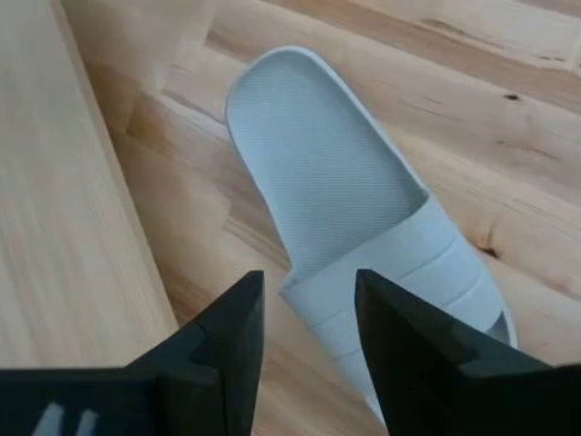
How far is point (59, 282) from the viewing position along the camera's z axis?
303 millimetres

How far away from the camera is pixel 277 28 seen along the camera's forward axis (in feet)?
0.904

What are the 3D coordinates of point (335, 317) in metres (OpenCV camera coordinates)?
(0.024, 0.053, 0.211)

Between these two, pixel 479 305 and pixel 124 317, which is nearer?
pixel 479 305

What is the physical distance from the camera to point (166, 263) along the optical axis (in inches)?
12.57

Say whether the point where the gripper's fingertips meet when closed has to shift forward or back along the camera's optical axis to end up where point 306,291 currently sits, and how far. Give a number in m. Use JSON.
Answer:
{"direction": "forward", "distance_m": 0.104}

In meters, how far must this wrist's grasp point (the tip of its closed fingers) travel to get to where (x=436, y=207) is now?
0.115

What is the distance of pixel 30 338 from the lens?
1.047 ft

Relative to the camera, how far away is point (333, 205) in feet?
0.842

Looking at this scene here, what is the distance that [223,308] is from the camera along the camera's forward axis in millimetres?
78

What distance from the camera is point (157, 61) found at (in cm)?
31.1

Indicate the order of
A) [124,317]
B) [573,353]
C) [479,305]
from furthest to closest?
[124,317], [573,353], [479,305]

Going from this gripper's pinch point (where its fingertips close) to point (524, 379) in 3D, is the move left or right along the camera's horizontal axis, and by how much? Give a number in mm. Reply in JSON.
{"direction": "right", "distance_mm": 20}

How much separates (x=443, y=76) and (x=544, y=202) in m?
0.094

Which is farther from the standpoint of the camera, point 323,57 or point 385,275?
point 323,57

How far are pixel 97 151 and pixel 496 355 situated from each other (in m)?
0.289

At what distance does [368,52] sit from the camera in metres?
0.255

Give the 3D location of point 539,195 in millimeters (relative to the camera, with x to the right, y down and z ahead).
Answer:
(142, -13, 228)

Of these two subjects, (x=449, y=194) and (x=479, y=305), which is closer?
(x=479, y=305)

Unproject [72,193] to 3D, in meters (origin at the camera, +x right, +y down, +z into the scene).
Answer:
(-0.167, -0.019, 0.292)

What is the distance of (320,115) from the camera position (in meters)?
0.250

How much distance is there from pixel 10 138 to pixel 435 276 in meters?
0.336

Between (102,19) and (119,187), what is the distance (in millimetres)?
159

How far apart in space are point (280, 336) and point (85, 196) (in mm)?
179

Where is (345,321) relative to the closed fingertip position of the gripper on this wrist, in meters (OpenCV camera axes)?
(0.023, 0.036, 0.100)

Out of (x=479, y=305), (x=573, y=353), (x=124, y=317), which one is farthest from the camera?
(x=124, y=317)

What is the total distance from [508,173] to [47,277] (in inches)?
13.39
